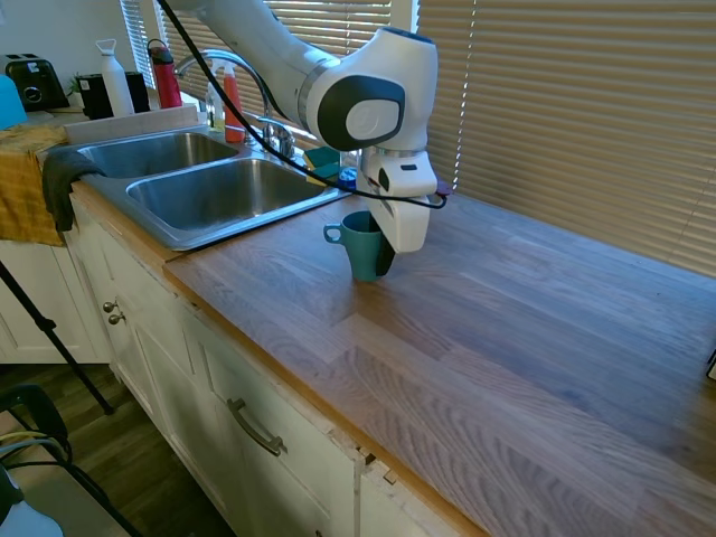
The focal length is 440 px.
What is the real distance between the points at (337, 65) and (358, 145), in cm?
8.6
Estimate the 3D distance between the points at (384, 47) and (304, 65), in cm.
9.1
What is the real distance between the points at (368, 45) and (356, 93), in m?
0.07
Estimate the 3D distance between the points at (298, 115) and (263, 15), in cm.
11.0
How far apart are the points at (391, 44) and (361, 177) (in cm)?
23.1
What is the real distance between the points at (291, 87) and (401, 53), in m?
0.13
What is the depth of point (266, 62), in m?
0.52
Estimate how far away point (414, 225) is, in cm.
55.7
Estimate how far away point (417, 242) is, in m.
0.57
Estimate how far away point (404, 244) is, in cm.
56.7
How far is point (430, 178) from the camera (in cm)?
54.8
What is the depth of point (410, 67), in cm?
49.2
